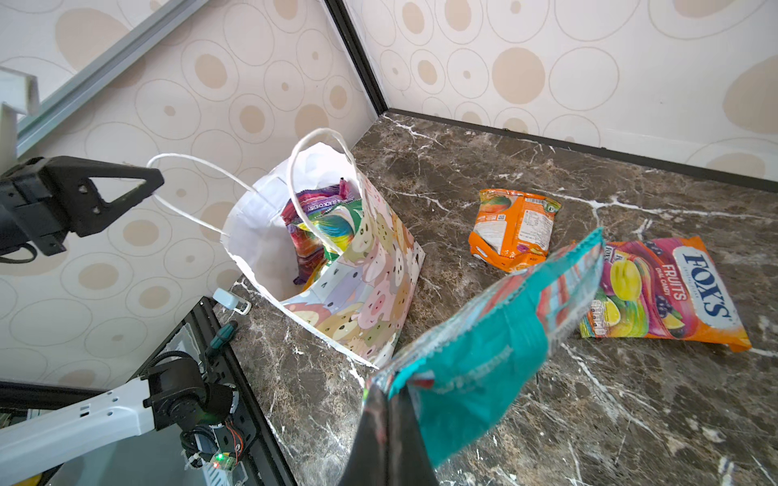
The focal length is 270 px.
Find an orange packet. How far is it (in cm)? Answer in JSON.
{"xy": [509, 238], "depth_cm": 42.3}
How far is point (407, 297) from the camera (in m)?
0.425
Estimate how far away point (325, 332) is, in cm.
29.9
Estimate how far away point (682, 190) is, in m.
0.404
